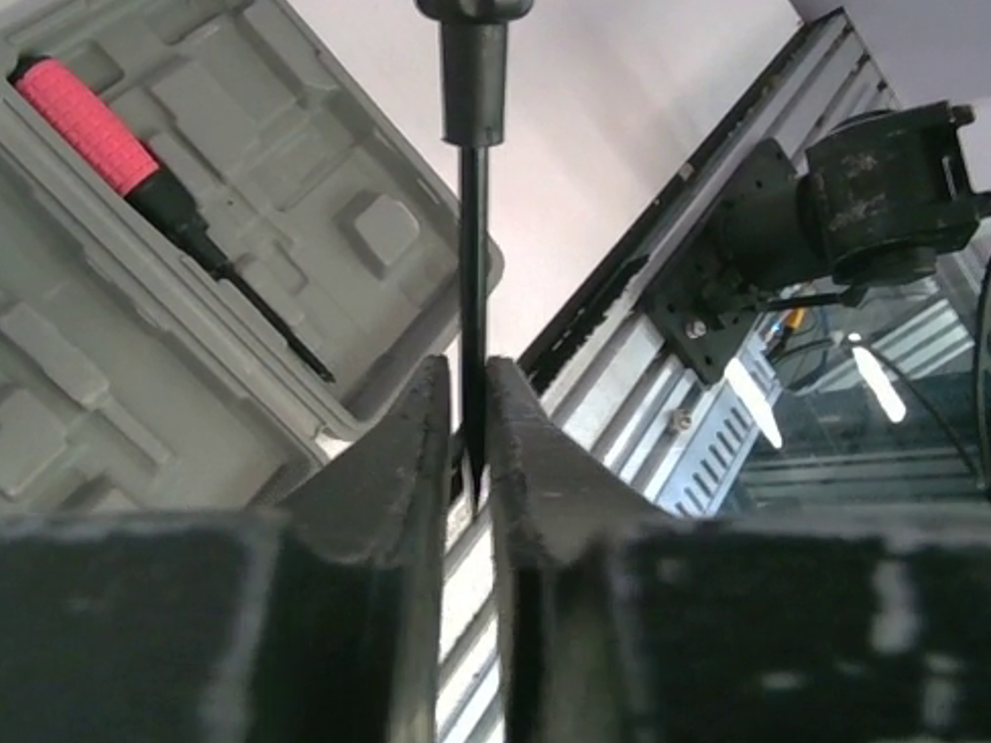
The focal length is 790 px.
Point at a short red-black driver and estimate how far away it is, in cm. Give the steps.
Pixel: (127, 159)
Edge pixels: (23, 58), (327, 370)
Apparent size = sqrt((327 - 23)^2 + (370 - 58)^2) = 436 px
True size ≈ 16.0 cm
Depth = focal length * true size / apparent size = 790 * 16.0 / 436 = 29.0 cm
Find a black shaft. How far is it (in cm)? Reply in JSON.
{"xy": [473, 226], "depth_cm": 12.6}
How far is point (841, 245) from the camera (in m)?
0.407
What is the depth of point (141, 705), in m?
0.030
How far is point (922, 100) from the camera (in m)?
0.701
